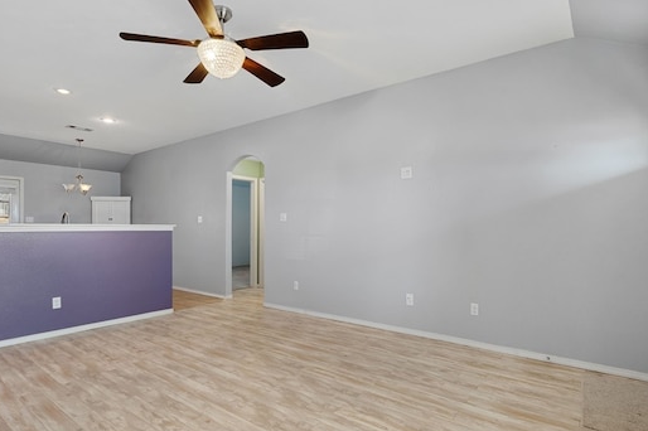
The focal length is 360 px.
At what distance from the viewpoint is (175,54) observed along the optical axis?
3380 mm

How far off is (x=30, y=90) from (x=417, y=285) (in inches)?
198

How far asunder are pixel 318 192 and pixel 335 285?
124 centimetres

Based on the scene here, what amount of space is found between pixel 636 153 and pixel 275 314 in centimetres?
412

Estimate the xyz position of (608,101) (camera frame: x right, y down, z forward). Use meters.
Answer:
(2.30, -0.92, 2.90)

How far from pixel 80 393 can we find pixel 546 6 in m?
4.33

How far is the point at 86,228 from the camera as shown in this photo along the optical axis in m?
4.15

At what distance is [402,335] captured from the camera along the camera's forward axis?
3817 millimetres

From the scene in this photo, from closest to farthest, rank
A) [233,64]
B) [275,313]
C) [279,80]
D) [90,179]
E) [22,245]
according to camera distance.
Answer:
[233,64] → [279,80] → [22,245] → [275,313] → [90,179]

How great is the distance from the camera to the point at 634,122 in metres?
2.78

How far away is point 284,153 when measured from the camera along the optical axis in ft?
16.9

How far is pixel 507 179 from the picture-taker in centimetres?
333

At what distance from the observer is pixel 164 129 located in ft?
19.6

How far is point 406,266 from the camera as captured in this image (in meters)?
3.91

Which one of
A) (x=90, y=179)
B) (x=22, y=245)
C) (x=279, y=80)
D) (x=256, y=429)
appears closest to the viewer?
(x=256, y=429)

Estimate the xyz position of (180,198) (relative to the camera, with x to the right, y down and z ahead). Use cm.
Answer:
(-268, -31, 671)

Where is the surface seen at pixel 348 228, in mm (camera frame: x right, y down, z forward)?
(308, 170, 4424)

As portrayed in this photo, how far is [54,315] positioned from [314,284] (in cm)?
295

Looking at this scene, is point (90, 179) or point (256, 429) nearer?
point (256, 429)

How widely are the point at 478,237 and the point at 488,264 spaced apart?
27 centimetres

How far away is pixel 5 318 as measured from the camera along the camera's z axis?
11.7 feet

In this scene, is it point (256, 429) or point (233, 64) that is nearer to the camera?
point (256, 429)

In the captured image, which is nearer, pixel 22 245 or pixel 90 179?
pixel 22 245
